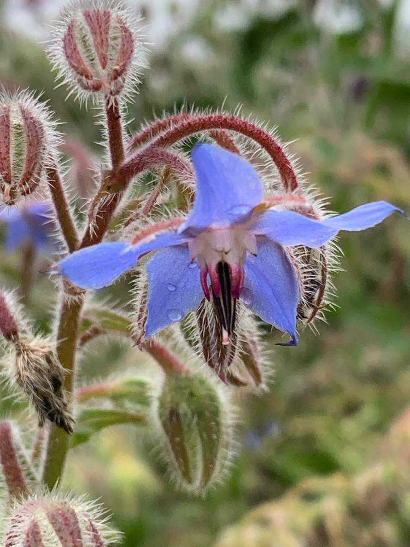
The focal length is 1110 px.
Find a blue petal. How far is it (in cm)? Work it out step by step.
Pixel: (316, 228)
Endpoints: (254, 232), (404, 213)
Apparent size = √((404 − 254)² + (232 − 213)²) = 151 px
Actual size ≈ 1.1 cm
Depth = focal length × actual size / apparent size = 1110 × 1.1 / 151 = 8.1 cm
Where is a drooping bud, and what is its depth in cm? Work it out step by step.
Pixel: (194, 430)
Endpoints: (187, 376), (203, 493)
Apparent size = √((203 − 187)² + (493 − 376)²) = 118 px
Actual size ≈ 1.1 cm
Depth = focal length × actual size / apparent size = 1110 × 1.1 / 118 = 10.3 cm
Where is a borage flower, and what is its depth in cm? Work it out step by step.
Pixel: (221, 250)
Endpoints: (59, 272), (401, 212)
Apparent size = √((401 − 59)² + (272 − 212)²) = 347 px
Actual size ≈ 2.6 cm
Depth = focal length × actual size / apparent size = 1110 × 2.6 / 347 = 8.3 cm
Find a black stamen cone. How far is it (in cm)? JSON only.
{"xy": [225, 300], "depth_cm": 8.4}
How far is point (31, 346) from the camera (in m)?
0.091
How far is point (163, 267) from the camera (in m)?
0.086
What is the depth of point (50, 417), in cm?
8.9
